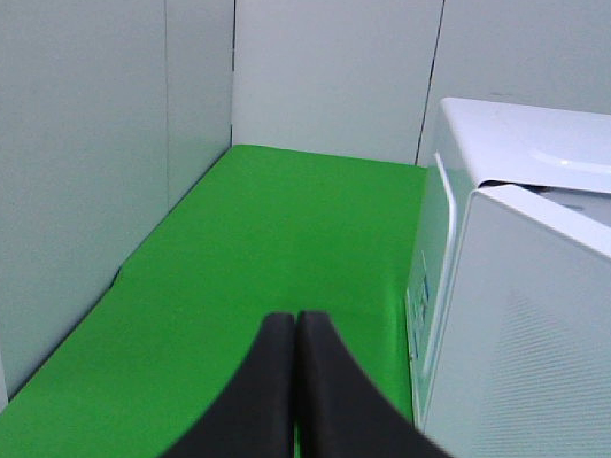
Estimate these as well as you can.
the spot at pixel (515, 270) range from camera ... 31.3 cm
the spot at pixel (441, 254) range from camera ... 41.9 cm
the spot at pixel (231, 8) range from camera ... 98.1 cm
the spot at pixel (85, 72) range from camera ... 55.4 cm
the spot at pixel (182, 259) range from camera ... 73.3 cm
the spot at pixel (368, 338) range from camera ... 60.4 cm
